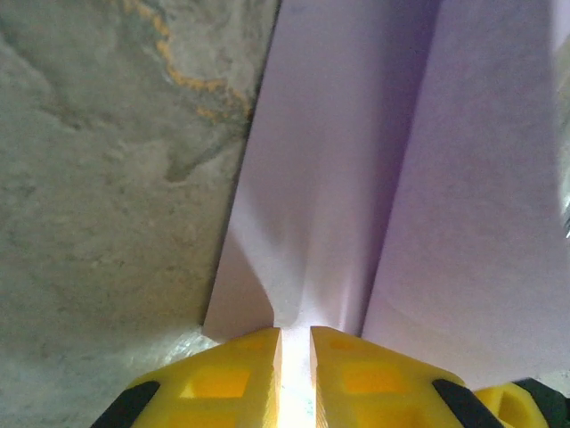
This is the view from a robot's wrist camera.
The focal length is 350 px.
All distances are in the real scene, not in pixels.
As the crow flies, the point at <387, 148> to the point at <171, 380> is 6.7 centimetres.
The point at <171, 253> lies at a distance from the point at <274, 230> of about 2.2 centimetres.
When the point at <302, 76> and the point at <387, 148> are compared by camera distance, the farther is the point at <387, 148>.
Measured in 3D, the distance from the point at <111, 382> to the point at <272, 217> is 4.4 centimetres.
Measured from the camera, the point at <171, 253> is 5.9 centimetres away.
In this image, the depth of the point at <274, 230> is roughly 7.2 centimetres.
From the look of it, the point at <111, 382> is 6.6 centimetres from the camera.
